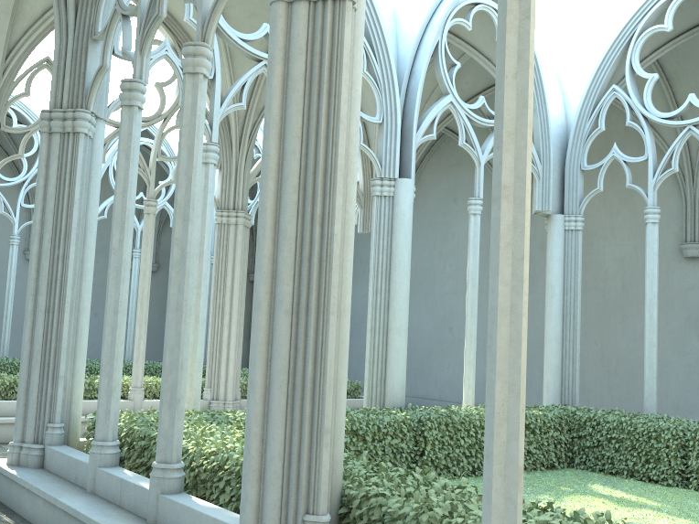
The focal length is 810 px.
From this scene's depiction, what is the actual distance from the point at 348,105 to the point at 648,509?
6476mm

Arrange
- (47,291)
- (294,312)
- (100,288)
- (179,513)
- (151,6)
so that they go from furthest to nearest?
(100,288), (47,291), (151,6), (179,513), (294,312)

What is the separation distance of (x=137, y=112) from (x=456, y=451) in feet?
19.4

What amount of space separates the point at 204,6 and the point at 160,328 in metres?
22.3

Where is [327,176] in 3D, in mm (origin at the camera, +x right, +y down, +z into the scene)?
(-127, -500, 4765)

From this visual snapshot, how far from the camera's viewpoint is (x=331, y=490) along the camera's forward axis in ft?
16.0

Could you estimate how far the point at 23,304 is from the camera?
25.0 meters

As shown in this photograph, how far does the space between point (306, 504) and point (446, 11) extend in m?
9.22

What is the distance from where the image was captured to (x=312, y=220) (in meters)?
4.77

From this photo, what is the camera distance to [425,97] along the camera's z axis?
16.8 meters

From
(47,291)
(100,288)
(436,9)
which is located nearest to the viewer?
(47,291)

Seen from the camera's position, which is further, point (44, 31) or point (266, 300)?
point (44, 31)

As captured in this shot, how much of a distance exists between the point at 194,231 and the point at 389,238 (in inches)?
206

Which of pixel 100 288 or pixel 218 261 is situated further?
pixel 100 288

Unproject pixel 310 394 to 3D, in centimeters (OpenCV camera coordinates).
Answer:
(-22, 76, 465)

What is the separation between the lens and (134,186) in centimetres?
742

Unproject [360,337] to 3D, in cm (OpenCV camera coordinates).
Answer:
(35, 231, 2467)

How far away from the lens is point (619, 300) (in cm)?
1766

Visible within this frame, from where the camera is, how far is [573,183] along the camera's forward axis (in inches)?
541

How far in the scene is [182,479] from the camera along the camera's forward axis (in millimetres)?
6143

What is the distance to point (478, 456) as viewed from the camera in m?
10.8

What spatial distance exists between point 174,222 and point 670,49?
10793 mm

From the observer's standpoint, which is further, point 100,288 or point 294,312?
point 100,288
